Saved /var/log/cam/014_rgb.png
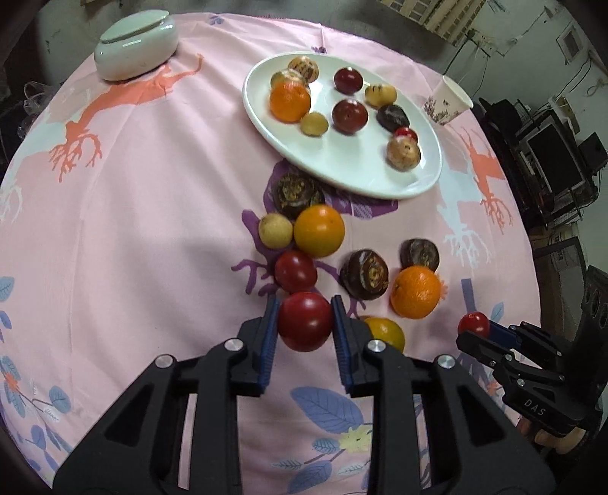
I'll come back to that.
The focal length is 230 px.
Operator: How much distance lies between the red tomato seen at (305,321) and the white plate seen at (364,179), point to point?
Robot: 6.9 in.
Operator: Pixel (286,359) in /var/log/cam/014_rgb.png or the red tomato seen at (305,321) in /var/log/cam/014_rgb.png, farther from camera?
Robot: Pixel (286,359) in /var/log/cam/014_rgb.png.
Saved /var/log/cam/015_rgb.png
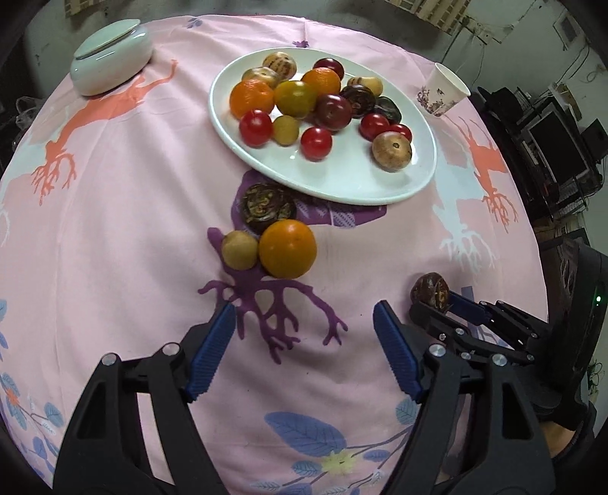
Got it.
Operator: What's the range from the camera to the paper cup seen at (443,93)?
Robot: 10.0 in.
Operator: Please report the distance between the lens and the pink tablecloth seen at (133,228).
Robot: 6.1 in.
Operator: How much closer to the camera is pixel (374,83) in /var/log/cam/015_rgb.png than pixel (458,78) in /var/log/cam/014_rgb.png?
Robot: 22.1 in.
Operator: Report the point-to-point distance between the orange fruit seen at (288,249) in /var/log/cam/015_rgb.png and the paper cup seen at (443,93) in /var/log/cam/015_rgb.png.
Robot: 13.2 in.
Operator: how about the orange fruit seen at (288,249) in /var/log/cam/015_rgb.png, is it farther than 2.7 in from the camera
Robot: Yes.
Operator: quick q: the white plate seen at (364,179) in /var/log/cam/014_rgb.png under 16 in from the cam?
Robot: Yes.
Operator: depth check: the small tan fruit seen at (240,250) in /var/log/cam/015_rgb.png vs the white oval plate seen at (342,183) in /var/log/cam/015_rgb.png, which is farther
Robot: The white oval plate.
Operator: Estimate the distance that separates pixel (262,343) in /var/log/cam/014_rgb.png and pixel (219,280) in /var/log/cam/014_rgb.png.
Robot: 3.9 in.
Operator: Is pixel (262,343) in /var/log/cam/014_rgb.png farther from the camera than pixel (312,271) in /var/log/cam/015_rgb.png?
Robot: No.
